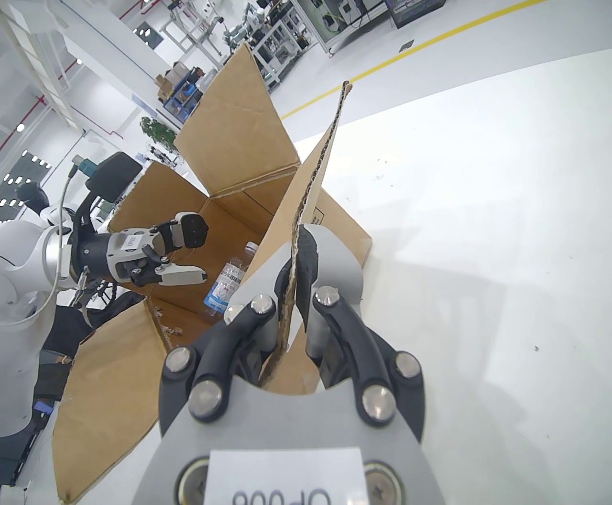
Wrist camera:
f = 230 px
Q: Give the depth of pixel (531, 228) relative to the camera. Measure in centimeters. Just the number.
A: 20.8
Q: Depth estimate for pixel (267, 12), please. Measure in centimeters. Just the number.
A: 439.0
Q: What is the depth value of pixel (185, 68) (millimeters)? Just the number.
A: 5267
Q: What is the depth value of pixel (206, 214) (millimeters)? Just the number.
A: 434
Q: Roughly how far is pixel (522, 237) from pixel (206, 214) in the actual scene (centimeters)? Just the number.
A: 45.5
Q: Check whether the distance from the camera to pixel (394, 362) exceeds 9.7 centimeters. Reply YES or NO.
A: NO.
